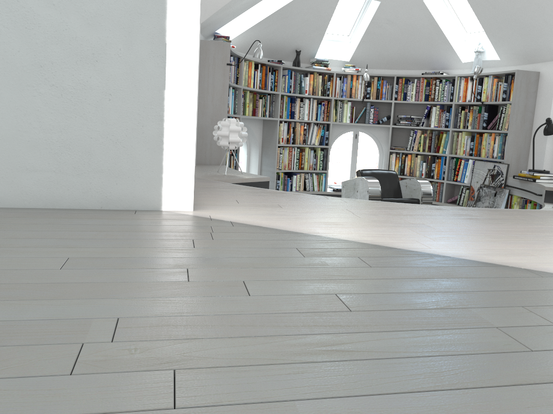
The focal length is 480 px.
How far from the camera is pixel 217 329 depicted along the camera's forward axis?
3.72ft

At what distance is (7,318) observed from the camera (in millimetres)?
1120

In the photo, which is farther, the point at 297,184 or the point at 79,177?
the point at 297,184

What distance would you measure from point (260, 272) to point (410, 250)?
28.9 inches

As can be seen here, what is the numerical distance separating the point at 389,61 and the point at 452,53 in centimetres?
96

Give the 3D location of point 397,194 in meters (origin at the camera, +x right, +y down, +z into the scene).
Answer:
(1.46, 0.02, 5.80)

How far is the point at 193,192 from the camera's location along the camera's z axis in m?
2.57

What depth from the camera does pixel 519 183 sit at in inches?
234

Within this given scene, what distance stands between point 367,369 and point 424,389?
12cm

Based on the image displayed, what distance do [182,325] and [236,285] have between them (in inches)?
12.6

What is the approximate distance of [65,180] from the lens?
243 centimetres

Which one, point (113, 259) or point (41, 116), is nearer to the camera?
point (113, 259)

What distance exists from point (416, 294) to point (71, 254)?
45.8 inches

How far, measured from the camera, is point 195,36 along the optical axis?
245cm

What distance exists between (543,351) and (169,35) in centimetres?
211

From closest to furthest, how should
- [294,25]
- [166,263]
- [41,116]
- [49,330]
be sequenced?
[49,330], [166,263], [41,116], [294,25]

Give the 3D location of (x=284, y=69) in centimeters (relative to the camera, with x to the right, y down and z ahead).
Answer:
(13, -188, 733)

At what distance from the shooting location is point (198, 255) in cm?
174

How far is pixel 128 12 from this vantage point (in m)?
2.37

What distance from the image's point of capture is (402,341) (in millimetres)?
1123

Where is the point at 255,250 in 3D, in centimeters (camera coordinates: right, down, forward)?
(-8, 22, 186)

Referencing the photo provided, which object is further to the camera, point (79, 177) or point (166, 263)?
point (79, 177)

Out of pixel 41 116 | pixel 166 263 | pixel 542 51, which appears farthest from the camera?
pixel 542 51
